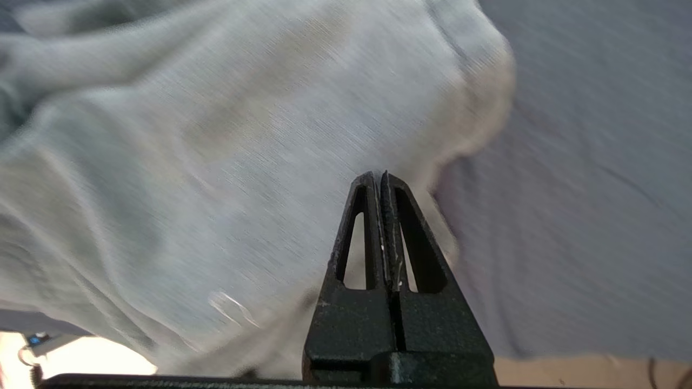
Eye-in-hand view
more distant: the spot at [328, 108] or the spot at [656, 334]: the spot at [656, 334]
est. distance the garment at [216, 162] to the spot at [671, 130]: 10.0 in
estimated depth of the garment at [216, 162]: 7.4 in
the spot at [239, 239] depth estimate: 7.4 in
